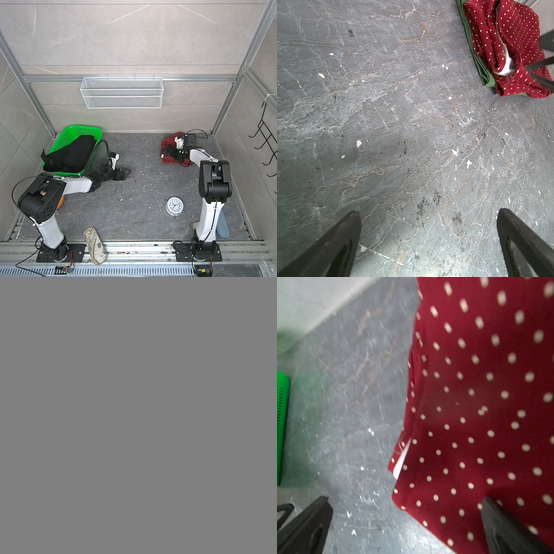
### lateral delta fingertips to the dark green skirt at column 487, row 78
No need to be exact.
right: 101 mm

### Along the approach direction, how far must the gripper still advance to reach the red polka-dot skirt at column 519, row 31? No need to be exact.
298 mm

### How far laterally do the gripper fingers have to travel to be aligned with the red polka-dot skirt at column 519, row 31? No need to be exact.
right: 177 mm

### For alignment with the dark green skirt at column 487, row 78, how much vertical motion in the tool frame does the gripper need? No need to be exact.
up: 46 mm

